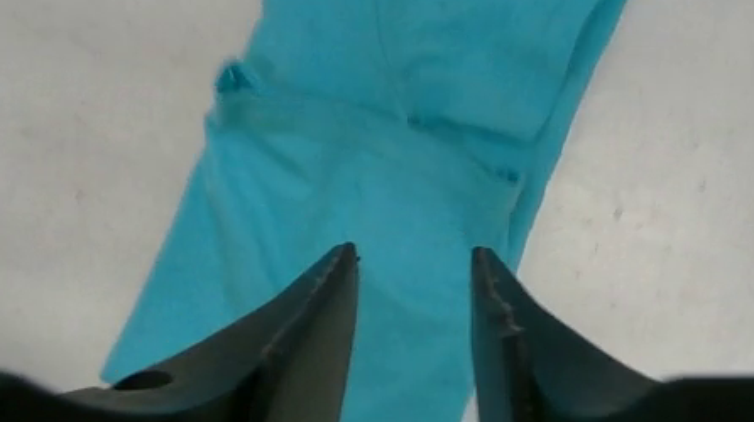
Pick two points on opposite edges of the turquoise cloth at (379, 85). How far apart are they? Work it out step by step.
Actual size ≈ 17.7 cm
Edge pixels: (253, 34), (557, 157)
Apparent size = √((557 - 253)² + (157 - 34)²) = 328 px
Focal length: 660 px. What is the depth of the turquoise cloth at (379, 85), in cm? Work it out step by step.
Depth = focal length · actual size / apparent size = 660 · 17.7 / 328 = 35.6 cm
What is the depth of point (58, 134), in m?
0.367
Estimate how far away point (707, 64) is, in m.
0.349
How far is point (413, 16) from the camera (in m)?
0.353
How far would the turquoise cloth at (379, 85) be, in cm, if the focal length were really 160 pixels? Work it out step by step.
Depth = focal length · actual size / apparent size = 160 · 17.7 / 328 = 8.6 cm
